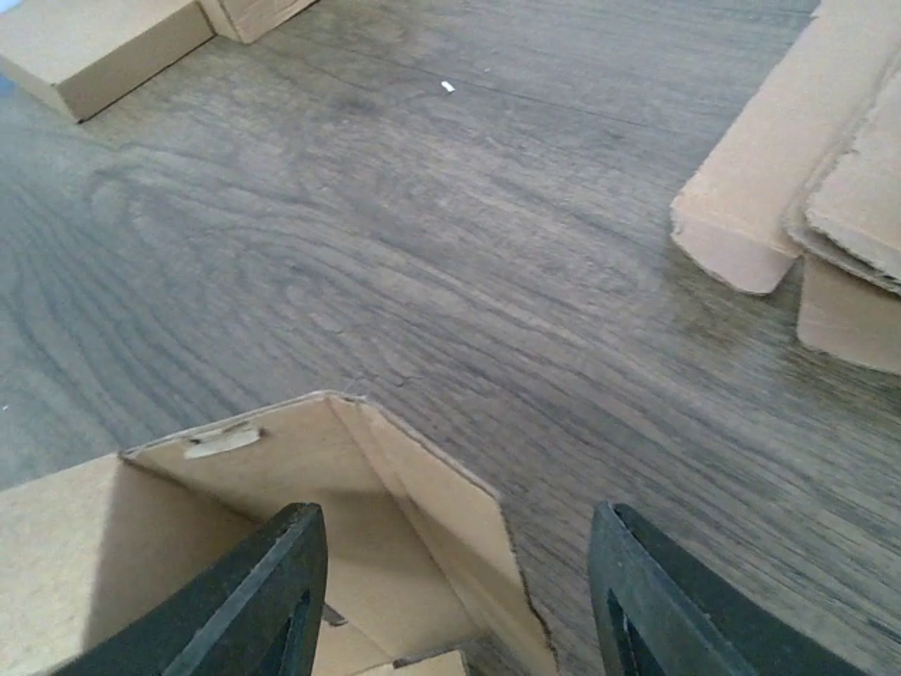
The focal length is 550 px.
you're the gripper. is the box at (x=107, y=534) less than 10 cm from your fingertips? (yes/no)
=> yes
